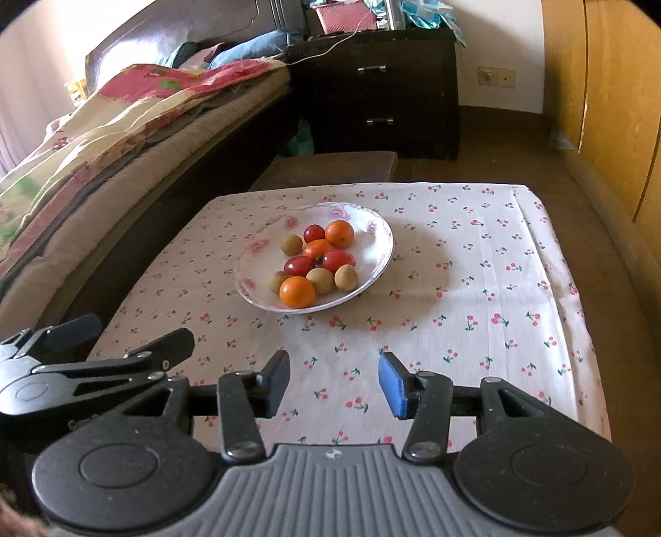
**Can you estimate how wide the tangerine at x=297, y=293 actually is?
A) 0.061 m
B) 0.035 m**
B)

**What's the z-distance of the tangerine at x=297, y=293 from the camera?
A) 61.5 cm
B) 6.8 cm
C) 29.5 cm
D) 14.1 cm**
C)

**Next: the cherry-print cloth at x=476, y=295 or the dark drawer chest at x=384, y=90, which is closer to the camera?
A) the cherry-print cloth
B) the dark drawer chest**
A)

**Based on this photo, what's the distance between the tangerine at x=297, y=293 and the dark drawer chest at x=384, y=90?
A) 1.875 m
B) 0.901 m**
B)

